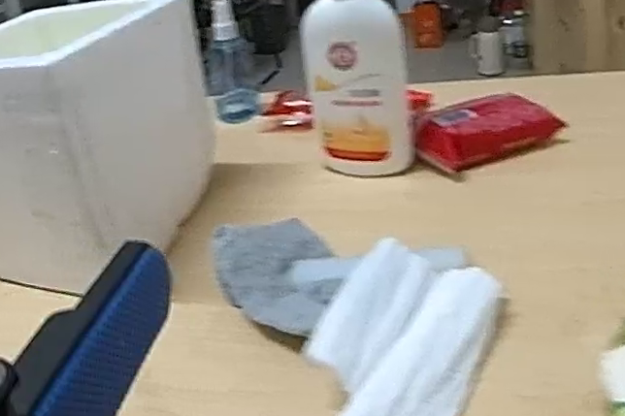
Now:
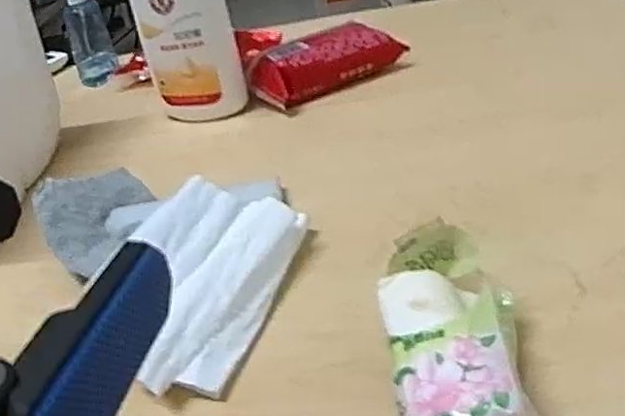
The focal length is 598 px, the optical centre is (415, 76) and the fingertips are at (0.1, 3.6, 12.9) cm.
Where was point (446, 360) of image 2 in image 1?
out of view
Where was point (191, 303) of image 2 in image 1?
[413, 366]
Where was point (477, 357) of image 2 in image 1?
out of view
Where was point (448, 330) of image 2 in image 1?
out of view
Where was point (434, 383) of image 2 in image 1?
out of view
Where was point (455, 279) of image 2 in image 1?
out of view
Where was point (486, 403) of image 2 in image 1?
out of view
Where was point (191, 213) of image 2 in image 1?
[391, 276]
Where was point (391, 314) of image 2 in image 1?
[618, 383]
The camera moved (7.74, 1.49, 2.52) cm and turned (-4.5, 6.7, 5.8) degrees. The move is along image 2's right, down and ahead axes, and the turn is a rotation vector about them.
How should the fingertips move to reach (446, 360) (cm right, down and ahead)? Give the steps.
Same point in image 1: out of view, so can't triangulate
Estimated depth: about 17.8 cm
Right of the camera: about 1.0 cm
Down from the camera: about 9.2 cm
From the fingertips = (right, down, depth) - fingertips = (1.0, 9.2, 17.8) - (0.1, 3.6, 12.9) = (0.9, 5.6, 4.9) cm
Would closing now pinch that exact spot? no
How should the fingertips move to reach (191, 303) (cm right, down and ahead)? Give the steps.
Same point in image 1: (413, 366)
Lens distortion: too large to triangulate
Estimated depth: about 22.8 cm
Right of the camera: about -9.5 cm
Down from the camera: about 9.6 cm
From the fingertips = (right, down, depth) - fingertips = (-9.5, 9.6, 22.8) - (0.1, 3.6, 12.9) = (-9.6, 6.0, 9.9) cm
Would closing now pinch that exact spot? no
